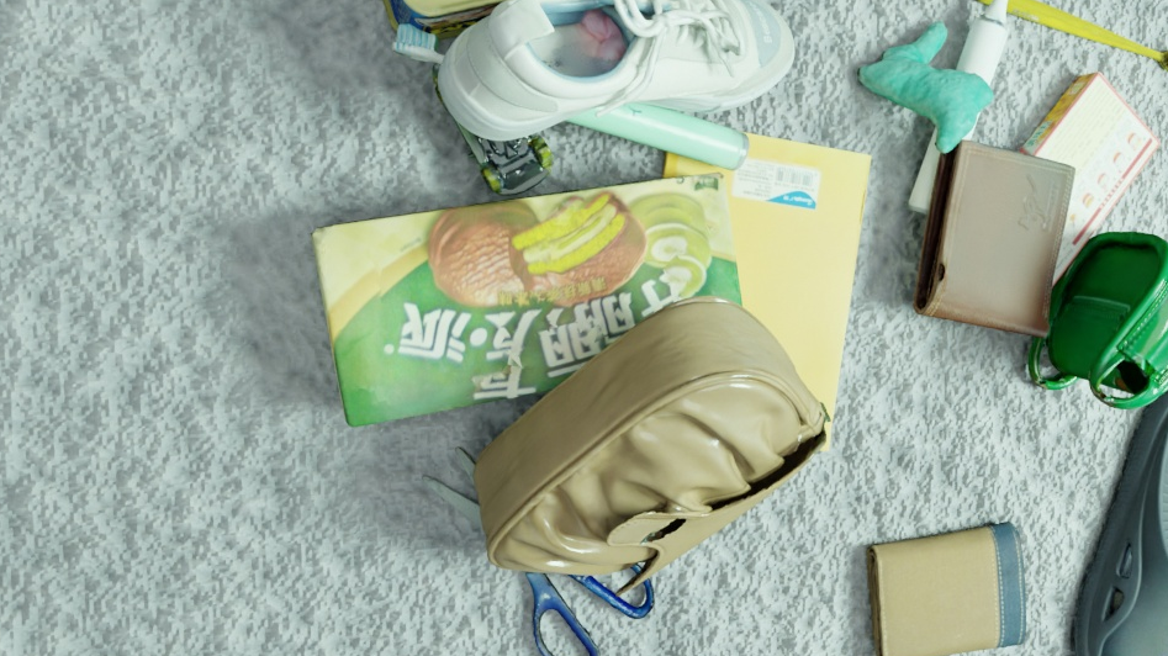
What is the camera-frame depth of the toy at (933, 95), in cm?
75.6
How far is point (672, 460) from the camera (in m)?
0.600
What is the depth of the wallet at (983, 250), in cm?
77.1
